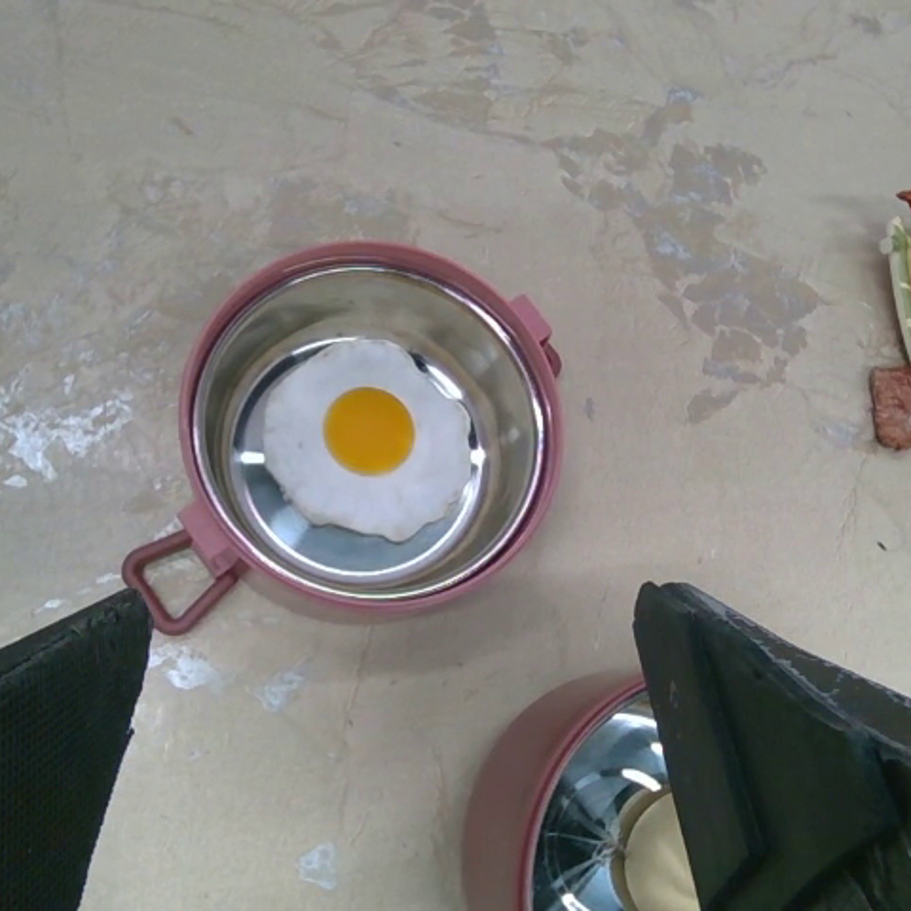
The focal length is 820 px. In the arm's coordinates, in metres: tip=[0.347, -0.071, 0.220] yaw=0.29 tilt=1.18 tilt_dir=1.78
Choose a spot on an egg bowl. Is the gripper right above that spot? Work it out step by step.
Egg bowl: at (352, 293)
Going straight down, the gripper lands at: (327, 675)
Error right in the image ≈ -0.001 m
Error up in the image ≈ 0.151 m
Image right, in the arm's axes = (cos(yaw), sin(yaw)) = (cos(0.29), sin(0.29)) = (0.958, 0.286)
Image up, in the arm's axes = (-sin(yaw), cos(yaw)) = (-0.286, 0.958)
Move = error right · image right + error up · image up = -0.001 · (0.958, 0.286) + 0.151 · (-0.286, 0.958) = (-0.044, 0.144) m
New position = tip + move = (0.347, -0.071) + (-0.044, 0.144) = (0.303, 0.073) m
Length of the move = √((-0.044)² + 0.144²) = 0.151 m
Lined up (within 0.02 m)? 0.151 ≥ 0.02, so no
